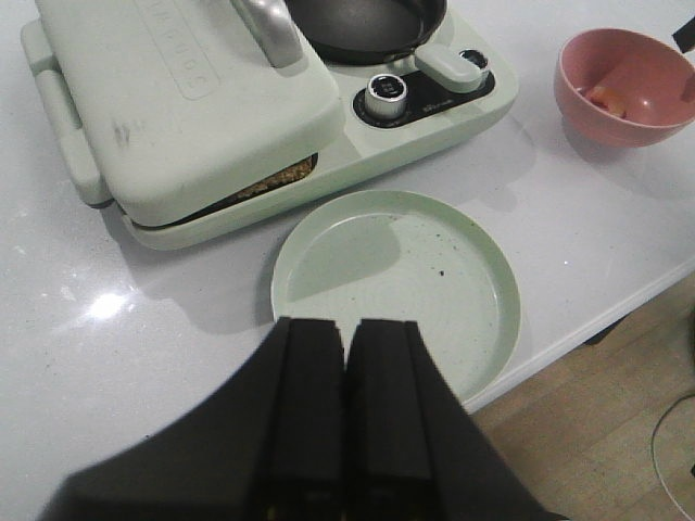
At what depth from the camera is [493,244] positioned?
1.386 feet

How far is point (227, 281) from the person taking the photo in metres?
0.409

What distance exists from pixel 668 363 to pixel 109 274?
3.989 ft

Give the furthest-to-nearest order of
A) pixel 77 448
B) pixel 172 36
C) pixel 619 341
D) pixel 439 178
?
pixel 619 341 > pixel 439 178 > pixel 172 36 > pixel 77 448

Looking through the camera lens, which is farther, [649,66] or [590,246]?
[649,66]

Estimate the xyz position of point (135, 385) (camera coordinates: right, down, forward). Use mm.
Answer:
(-143, 99, 363)

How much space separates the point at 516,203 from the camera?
47.5 cm

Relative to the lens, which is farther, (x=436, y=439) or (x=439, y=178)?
(x=439, y=178)

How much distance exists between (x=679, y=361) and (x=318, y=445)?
1370mm

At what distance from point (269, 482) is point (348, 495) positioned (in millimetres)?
12

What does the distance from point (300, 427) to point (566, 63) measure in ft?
1.692

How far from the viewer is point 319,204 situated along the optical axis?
1.471 ft

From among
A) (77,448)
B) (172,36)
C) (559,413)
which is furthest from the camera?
(559,413)

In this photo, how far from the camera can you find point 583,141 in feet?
1.715

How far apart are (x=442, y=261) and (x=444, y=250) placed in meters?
0.011

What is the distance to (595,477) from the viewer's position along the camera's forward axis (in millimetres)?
1056

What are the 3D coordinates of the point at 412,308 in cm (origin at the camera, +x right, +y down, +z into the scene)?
(4.8, 5.3, 40.5)

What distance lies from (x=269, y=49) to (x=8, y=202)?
0.252 metres

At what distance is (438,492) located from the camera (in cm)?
6.8

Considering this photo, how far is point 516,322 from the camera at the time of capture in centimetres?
39.1

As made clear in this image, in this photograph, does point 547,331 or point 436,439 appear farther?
point 547,331

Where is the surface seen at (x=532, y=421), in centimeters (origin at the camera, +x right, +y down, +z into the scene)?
(37.6, 37.3, 109.9)

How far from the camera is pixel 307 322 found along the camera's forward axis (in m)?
0.112
